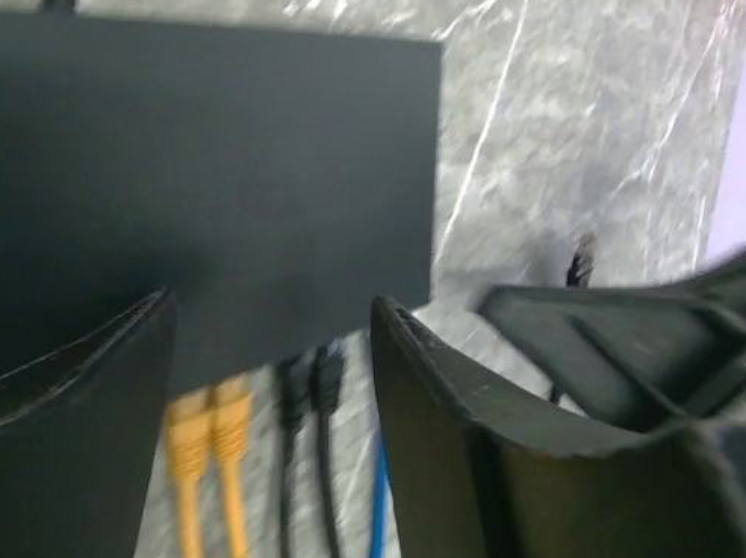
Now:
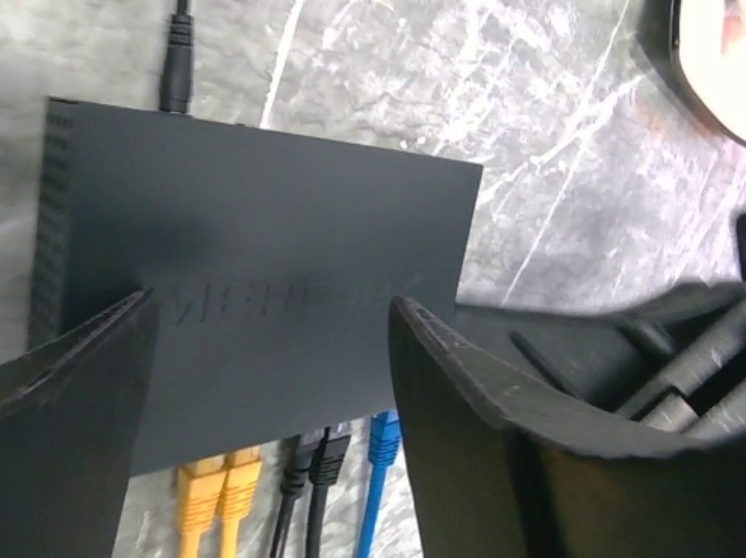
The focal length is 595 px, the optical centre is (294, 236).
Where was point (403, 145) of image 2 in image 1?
[289, 12]
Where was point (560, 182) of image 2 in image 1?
[508, 34]
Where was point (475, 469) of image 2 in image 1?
on the gripper
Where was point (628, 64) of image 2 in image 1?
out of view
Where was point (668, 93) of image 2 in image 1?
out of view
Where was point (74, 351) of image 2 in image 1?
on the gripper
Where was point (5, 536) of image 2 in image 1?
on the gripper
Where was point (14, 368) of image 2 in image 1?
on the gripper
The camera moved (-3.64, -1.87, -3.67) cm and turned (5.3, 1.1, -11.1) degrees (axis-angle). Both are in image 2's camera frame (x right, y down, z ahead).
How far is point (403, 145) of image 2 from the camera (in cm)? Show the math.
Match in image 1: (289, 12)
Lens distortion: small
Corrected for the turn = (289, 12) rotated by (-5.3, -1.1, 11.1) degrees = (315, 75)
Disparity in x = 315 − 403 = -88 px
Pixels from centre = 315 − 294 = 21 px
Depth = (focal length × move right − pixels from centre × move ahead) ÷ disparity = (595 × (-3.64) − 21 × (-3.67)) ÷ (-88) = (-2165.8 − (-77.07)) ÷ (-88) = -2088.73 ÷ (-88) = 23.7 cm
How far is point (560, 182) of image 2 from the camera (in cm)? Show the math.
Match in image 1: (508, 34)
Lens distortion: small
Corrected for the turn = (508, 34) rotated by (-5.3, -1.1, 11.1) degrees = (519, 137)
Disparity in y = 137 − 182 = -45 px
Pixels from centre = 137 − 236 = -99 px
Depth = (focal length × move down − pixels from centre × move ahead) ÷ disparity = (595 × (-1.87) − (-99) × (-3.67)) ÷ (-45) = (-1112.65 − 363.33) ÷ (-45) = -1475.98 ÷ (-45) = 32.8 cm
